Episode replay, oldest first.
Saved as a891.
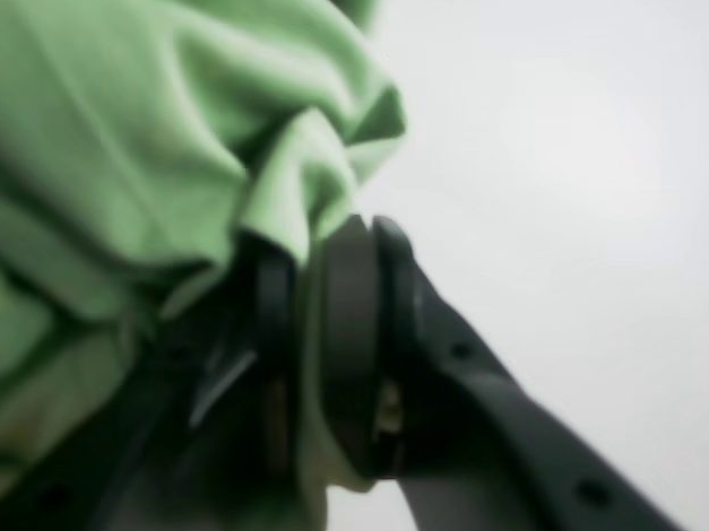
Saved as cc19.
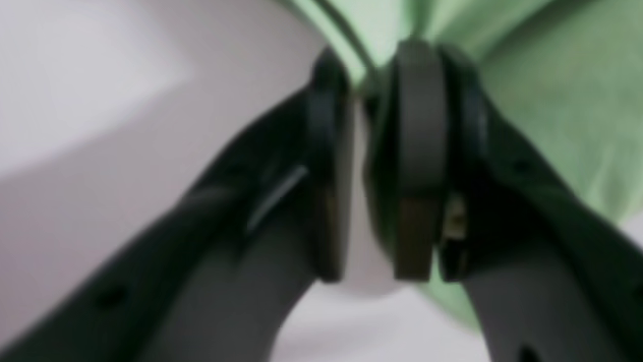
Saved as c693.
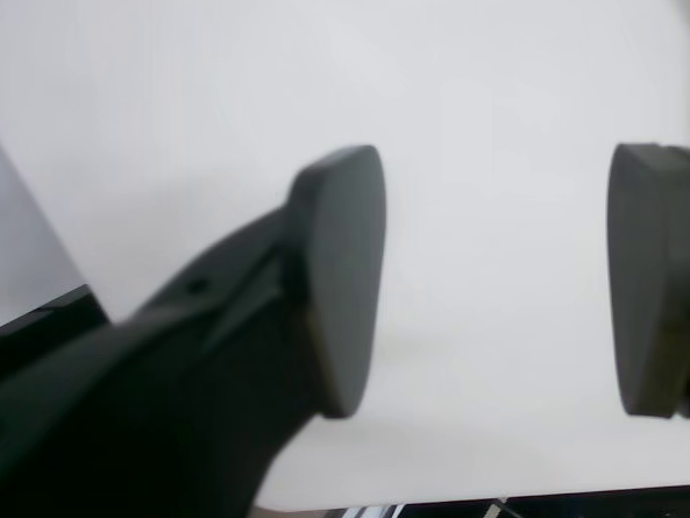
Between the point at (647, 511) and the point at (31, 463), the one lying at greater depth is the point at (647, 511).
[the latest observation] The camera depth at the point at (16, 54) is 13.9 in.
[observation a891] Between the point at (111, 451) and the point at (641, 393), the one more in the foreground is the point at (111, 451).
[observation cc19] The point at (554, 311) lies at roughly 2.7 in from the camera.
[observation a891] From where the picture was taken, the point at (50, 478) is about 2.5 in away.
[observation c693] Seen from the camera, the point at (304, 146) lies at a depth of 10.7 in.
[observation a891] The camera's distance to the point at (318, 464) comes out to 3.9 in.
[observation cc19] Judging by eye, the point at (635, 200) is 4.6 in from the camera.
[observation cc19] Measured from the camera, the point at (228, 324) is 3.1 in away.
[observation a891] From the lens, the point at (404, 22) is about 4.7 in away.
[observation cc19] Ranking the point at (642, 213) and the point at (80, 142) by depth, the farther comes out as the point at (80, 142).
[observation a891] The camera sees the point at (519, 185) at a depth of 5.1 in.
